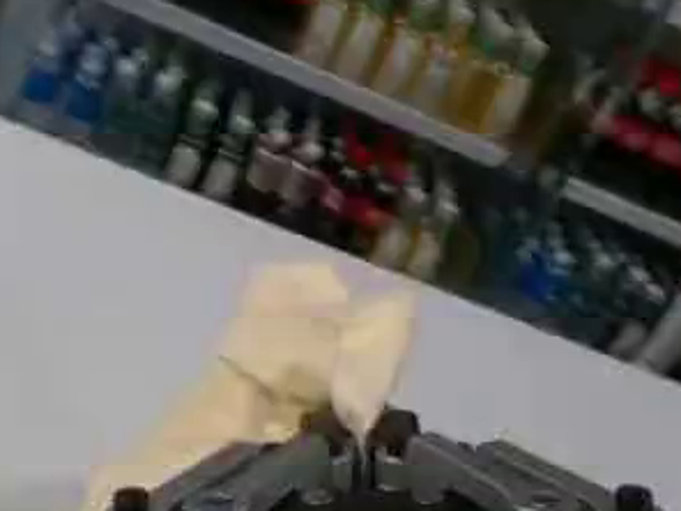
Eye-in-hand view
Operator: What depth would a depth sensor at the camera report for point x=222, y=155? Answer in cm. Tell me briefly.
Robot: Roughly 140 cm from the viewpoint.
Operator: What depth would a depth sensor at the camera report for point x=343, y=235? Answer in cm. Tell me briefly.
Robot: Roughly 150 cm from the viewpoint.
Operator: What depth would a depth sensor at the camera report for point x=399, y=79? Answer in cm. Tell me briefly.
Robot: Roughly 136 cm from the viewpoint.
